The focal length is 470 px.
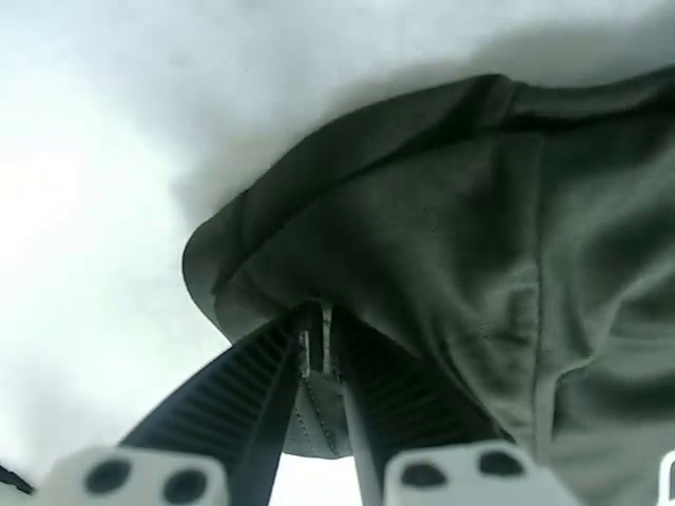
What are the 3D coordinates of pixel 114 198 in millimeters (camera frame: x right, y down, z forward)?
(-71, -17, 145)

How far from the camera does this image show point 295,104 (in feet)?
0.418

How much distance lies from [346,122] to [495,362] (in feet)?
0.271

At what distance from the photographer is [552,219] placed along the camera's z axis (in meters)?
0.119

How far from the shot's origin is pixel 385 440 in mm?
85

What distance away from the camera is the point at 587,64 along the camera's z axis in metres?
0.118

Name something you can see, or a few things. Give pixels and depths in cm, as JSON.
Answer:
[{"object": "dark green shirt", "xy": [443, 233], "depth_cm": 12.7}]

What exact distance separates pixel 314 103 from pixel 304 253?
40 millimetres

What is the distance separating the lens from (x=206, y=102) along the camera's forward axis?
0.129 m

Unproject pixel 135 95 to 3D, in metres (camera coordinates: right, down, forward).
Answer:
(-0.057, -0.043, 0.129)

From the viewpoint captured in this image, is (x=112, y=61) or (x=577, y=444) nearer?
(x=112, y=61)

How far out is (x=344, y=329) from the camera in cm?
12.3

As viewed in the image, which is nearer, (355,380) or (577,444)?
(355,380)

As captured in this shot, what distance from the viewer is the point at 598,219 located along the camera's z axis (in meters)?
0.120

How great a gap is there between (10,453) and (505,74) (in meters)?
0.255

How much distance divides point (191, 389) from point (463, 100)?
0.090 metres

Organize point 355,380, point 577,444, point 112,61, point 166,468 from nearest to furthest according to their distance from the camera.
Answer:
point 166,468
point 355,380
point 112,61
point 577,444

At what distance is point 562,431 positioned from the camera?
6.22 inches
